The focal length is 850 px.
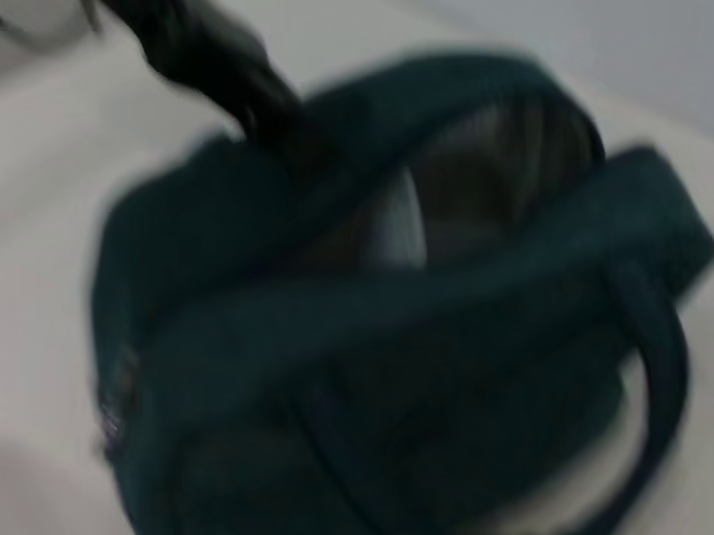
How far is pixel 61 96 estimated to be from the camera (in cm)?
77.9

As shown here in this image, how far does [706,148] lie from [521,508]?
0.285 meters

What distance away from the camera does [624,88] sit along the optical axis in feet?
1.944

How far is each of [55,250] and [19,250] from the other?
0.028 meters

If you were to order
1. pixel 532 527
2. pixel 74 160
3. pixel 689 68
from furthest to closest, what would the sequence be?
pixel 74 160 → pixel 689 68 → pixel 532 527

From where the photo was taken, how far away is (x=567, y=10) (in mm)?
591

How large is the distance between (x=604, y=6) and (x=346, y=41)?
245 mm

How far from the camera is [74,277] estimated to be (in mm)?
583

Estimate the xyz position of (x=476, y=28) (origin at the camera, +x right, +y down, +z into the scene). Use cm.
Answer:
(9.3, -18.7, 67.6)

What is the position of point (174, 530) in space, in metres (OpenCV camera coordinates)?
(-0.075, 0.108, 0.351)

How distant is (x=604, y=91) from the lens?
612mm

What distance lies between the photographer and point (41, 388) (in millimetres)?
514

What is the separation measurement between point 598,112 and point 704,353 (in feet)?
0.687

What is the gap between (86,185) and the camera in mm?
662

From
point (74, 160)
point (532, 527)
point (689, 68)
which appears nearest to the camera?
point (532, 527)

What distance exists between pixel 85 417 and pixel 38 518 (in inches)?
2.53

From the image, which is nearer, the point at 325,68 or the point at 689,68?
the point at 689,68

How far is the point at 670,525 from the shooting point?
0.422 meters

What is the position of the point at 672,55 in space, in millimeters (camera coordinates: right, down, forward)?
(198, -133, 547)

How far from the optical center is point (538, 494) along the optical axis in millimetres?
420

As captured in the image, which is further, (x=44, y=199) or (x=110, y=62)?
(x=110, y=62)

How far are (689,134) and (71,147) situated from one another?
475 millimetres

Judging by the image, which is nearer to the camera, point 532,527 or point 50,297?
point 532,527
